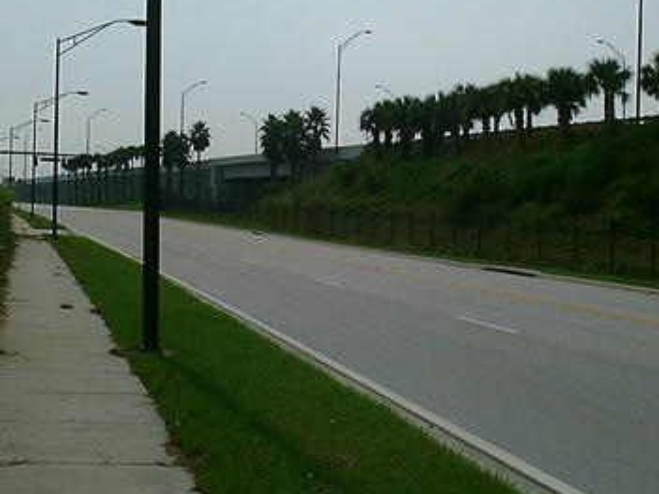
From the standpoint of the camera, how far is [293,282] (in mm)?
30641

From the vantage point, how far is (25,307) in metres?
20.8

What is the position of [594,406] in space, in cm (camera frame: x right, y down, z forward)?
(267, 161, 1221)

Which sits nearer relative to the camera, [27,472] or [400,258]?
[27,472]

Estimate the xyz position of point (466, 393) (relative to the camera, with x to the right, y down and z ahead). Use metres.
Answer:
(1.47, 1.57, 13.01)

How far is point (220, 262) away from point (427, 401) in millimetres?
27432

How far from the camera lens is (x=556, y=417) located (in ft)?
38.0

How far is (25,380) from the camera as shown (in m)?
12.5

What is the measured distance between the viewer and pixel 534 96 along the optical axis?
250 ft

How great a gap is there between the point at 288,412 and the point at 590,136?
199 ft

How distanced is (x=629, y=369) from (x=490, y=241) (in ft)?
135

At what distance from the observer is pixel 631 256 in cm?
4463

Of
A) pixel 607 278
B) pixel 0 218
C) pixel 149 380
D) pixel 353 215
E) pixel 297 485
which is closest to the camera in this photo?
pixel 297 485

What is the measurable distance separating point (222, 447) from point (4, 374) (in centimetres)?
465

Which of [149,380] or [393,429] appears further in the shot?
[149,380]

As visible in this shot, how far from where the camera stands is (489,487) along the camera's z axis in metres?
7.96

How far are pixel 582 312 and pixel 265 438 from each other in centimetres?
1515

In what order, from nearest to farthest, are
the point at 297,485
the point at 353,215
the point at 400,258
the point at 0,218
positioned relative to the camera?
the point at 297,485
the point at 0,218
the point at 400,258
the point at 353,215

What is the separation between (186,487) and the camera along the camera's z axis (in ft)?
26.4

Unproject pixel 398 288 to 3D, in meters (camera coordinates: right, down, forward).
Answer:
(1.68, 1.00, 29.36)

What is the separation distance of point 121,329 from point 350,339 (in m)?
3.38

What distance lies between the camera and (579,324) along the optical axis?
21.0 m

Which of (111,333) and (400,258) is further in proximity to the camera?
(400,258)
